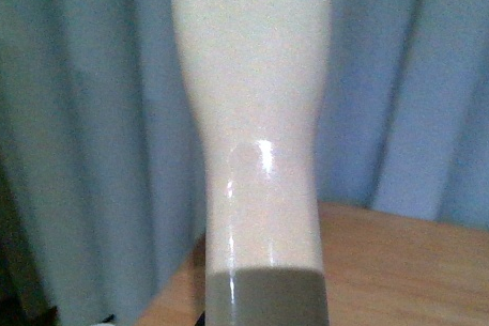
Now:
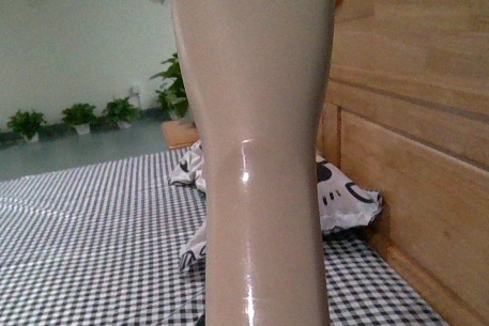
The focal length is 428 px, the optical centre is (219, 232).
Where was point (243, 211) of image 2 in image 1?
moved
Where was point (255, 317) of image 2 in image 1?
moved
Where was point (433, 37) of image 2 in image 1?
out of view
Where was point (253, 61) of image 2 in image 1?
moved
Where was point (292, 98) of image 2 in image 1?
moved
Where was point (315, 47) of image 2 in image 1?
moved
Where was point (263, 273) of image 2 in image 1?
moved
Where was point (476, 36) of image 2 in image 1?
out of view
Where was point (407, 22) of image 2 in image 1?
out of view
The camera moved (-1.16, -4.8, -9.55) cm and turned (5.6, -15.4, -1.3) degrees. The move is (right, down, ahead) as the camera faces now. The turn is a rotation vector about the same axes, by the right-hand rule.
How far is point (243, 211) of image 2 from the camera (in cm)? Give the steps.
Same point in image 1: it moved, so can't triangulate
Depth by eye: about 8.3 cm
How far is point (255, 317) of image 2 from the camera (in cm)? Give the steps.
Same point in image 1: it moved, so can't triangulate
Depth by eye: about 7.4 cm
